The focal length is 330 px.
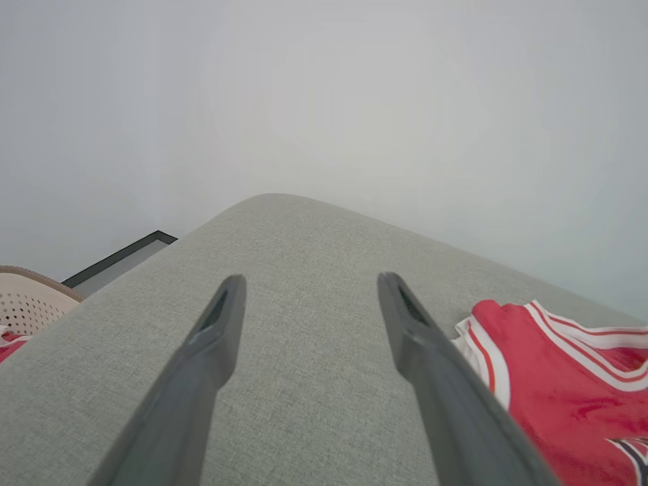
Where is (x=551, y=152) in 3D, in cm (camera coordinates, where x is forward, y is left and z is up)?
(53.3, -36.3, 14.5)

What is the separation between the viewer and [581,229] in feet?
1.878

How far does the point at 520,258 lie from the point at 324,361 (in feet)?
1.690

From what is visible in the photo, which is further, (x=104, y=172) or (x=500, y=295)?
(x=104, y=172)

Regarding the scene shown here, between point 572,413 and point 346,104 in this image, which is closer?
point 572,413

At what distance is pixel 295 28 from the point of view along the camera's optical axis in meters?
0.550

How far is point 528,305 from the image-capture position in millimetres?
306

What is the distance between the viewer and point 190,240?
37.0 centimetres

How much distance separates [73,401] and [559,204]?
0.681 meters

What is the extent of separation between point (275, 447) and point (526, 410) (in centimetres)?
17.2

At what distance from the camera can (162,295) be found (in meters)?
0.287

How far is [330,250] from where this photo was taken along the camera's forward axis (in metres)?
0.396

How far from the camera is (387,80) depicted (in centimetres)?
54.8

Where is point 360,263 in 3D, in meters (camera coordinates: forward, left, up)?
(0.383, -0.041, -0.023)

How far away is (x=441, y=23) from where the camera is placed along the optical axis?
1.620 ft

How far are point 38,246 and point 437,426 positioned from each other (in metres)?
0.778

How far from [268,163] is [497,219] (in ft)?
1.459

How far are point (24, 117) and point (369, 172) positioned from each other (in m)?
0.578

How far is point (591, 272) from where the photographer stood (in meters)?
0.599

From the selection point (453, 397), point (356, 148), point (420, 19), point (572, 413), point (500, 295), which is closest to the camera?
point (453, 397)

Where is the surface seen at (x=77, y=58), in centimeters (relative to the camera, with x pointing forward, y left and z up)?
(53.0, 41.9, 31.4)

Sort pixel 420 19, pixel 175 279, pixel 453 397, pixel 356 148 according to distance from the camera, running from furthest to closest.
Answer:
pixel 356 148, pixel 420 19, pixel 175 279, pixel 453 397
